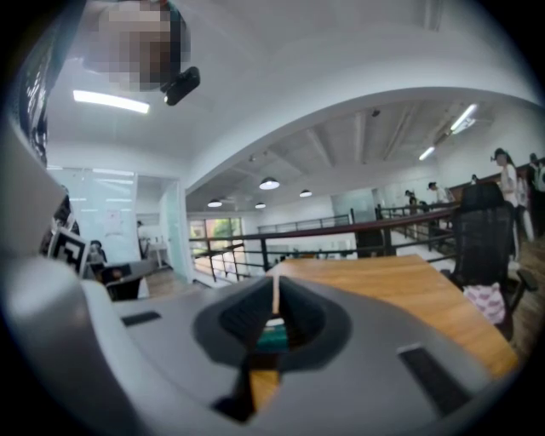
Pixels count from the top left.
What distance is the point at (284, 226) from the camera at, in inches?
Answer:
303.8 in.
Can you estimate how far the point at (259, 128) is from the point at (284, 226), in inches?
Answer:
257.4 in.
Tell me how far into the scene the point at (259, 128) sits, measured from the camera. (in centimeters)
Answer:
148.6 cm.
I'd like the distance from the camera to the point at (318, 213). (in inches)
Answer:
269.4 in.
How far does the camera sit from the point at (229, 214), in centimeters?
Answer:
677.2 cm.
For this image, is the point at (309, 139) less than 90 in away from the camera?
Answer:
No.
